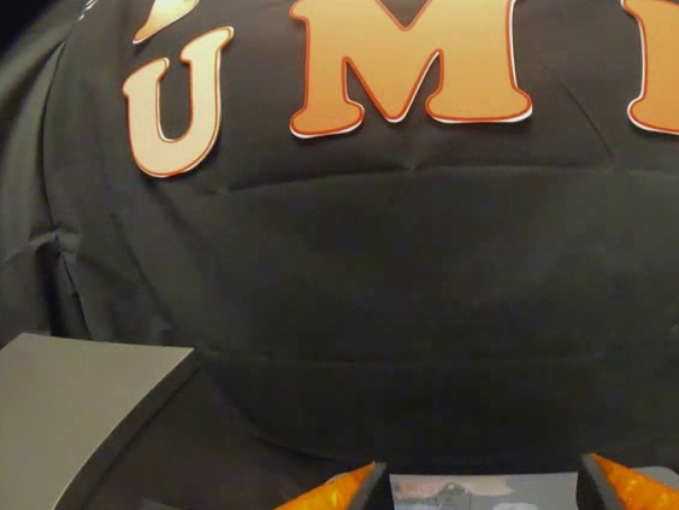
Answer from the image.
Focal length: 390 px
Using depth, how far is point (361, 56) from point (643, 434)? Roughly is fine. I get 106 cm.
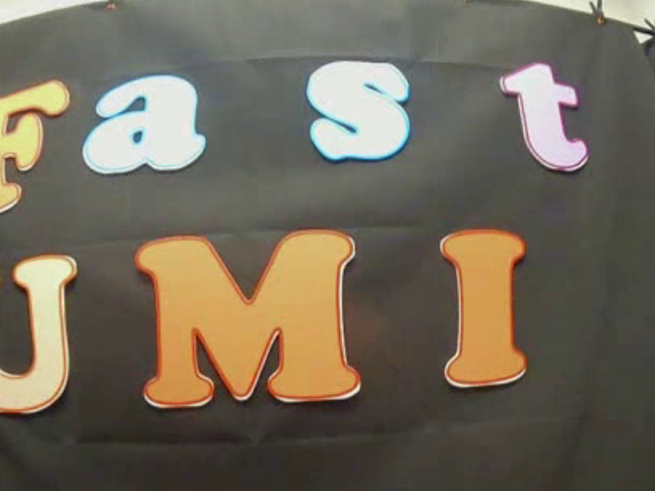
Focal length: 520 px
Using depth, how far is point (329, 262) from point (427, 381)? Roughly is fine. I get 29 cm.
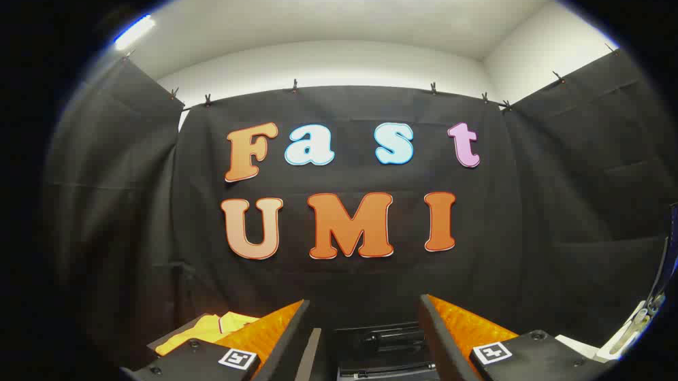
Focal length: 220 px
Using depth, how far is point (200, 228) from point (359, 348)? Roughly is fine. I get 101 cm.
